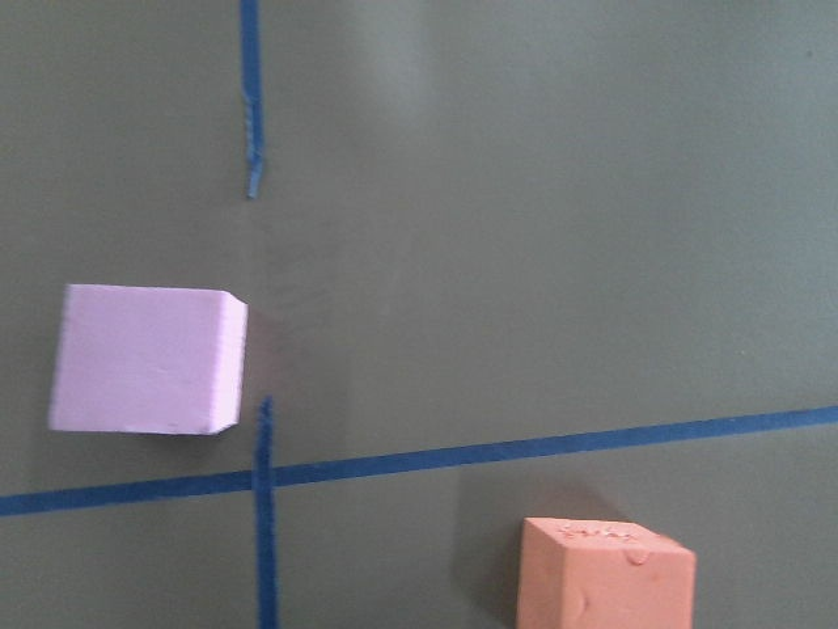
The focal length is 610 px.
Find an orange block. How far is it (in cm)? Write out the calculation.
Location: (592, 573)
Edges: (520, 573), (694, 573)
Apparent size = 694 - 520 = 174 px
Real size ≈ 8.6 cm
Distance from the camera = focal length · real size / apparent size = 610 · 8.6 / 174 = 30.1 cm
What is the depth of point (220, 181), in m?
0.329
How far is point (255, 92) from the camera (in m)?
0.338
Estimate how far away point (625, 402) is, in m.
0.346
